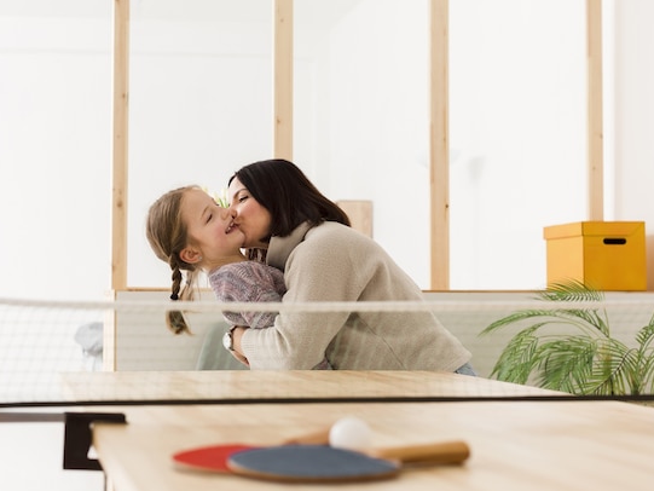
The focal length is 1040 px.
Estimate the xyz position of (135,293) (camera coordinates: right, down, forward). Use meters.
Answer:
(-0.88, 0.22, 4.78)

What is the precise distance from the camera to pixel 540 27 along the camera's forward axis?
622cm

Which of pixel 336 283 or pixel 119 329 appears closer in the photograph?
pixel 336 283

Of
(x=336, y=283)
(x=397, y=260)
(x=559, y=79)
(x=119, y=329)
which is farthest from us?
(x=397, y=260)

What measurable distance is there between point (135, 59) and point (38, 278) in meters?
2.21

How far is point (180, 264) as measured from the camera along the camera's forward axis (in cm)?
284

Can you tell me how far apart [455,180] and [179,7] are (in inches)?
106

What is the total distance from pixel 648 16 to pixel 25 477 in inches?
159

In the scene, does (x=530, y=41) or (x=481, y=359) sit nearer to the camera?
(x=481, y=359)

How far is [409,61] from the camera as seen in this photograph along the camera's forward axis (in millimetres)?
7975

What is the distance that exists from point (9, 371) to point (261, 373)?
6.33 metres

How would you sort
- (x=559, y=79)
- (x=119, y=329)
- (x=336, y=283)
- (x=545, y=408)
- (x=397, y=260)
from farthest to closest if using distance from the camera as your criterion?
(x=397, y=260) > (x=559, y=79) > (x=119, y=329) > (x=336, y=283) > (x=545, y=408)

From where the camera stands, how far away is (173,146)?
9136mm

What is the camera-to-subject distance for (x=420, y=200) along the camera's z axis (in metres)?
7.78

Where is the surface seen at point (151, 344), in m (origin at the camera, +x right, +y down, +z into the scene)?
(-0.83, 0.46, 4.87)

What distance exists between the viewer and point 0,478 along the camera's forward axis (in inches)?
208

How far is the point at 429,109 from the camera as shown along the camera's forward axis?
18.7 ft

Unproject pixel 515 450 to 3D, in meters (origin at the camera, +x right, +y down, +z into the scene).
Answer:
(0.21, 0.22, 1.13)

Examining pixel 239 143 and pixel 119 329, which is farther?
pixel 239 143

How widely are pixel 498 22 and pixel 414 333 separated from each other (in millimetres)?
4577

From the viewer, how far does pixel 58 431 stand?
765 cm

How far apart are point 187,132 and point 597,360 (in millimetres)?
5254

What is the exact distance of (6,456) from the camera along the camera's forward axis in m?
6.08
